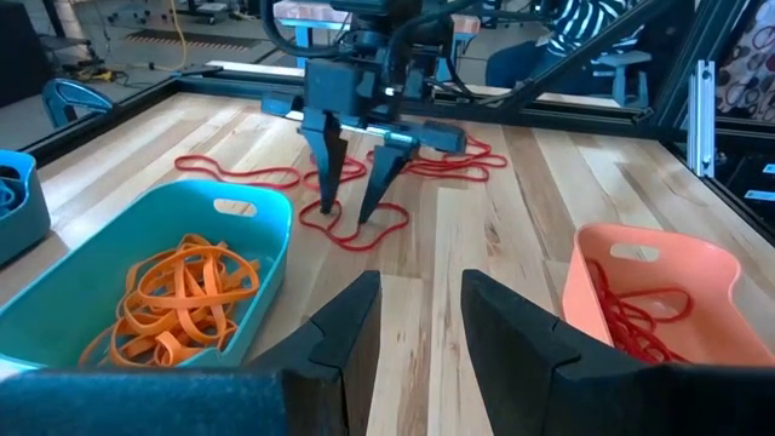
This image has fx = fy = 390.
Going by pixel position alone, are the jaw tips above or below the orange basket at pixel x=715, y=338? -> above
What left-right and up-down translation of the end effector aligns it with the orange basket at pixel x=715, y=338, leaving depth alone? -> right: 19.6cm, down: 9.9cm
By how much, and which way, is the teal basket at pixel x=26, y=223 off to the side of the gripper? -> left: 28.0cm
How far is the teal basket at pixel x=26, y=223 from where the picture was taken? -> roughly 28.7cm
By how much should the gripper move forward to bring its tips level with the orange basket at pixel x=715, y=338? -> roughly 11.1cm
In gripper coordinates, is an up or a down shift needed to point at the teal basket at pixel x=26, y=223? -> down
